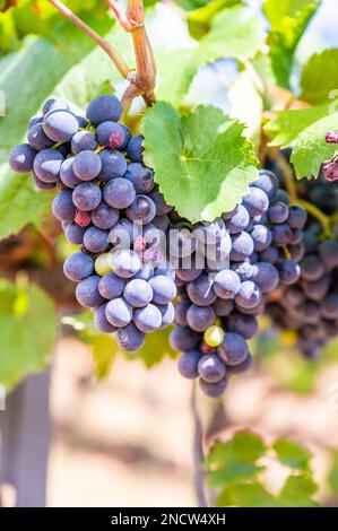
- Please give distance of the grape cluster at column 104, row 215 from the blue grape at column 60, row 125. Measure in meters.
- A straight line from the grape cluster at column 104, row 215 to the blue grape at column 60, row 125 would be 0.046 m long.
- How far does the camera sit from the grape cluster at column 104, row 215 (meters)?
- The photo places the grape cluster at column 104, row 215 at a depth of 0.477 m.
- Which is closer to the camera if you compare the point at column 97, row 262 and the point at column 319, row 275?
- Weighing the point at column 97, row 262 against the point at column 319, row 275 for camera distance, the nearer is the point at column 97, row 262.
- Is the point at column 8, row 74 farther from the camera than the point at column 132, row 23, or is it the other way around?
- For the point at column 8, row 74 versus the point at column 132, row 23, the deeper object is the point at column 8, row 74.
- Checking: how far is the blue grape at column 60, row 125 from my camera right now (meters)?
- The camera is separated from the blue grape at column 60, row 125 by 0.475 m.
